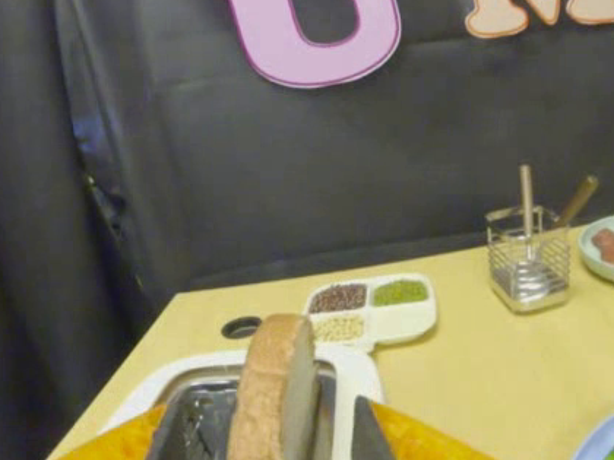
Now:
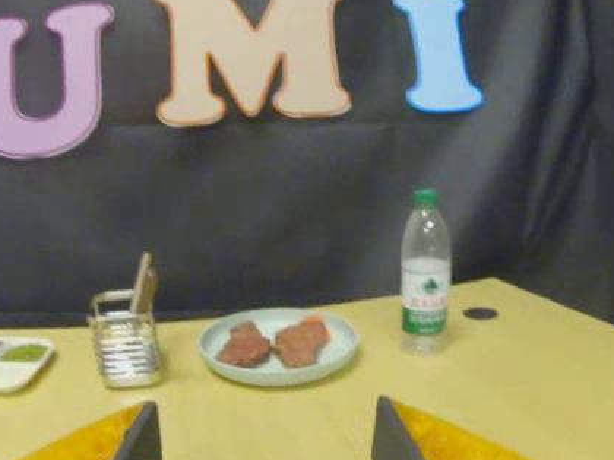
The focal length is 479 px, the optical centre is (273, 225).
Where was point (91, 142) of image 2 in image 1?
[394, 62]
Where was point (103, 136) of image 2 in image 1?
[404, 56]
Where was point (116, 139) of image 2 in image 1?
[416, 58]
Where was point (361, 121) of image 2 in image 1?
out of view
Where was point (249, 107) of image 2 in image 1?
[548, 16]
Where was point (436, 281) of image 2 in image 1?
out of view
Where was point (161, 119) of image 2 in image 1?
[470, 31]
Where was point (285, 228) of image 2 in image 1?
[599, 139]
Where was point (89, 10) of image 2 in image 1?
out of view
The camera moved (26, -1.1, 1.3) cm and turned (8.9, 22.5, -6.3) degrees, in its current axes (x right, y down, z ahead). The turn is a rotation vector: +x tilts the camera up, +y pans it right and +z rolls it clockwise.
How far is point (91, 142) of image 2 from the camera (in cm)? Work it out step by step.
Same point in image 1: (394, 62)
Lens distortion: too large to triangulate
Depth by eye ≈ 79.8 cm
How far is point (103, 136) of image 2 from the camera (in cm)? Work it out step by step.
Same point in image 1: (404, 56)
Lens distortion: too large to triangulate
Depth by eye ≈ 80.2 cm
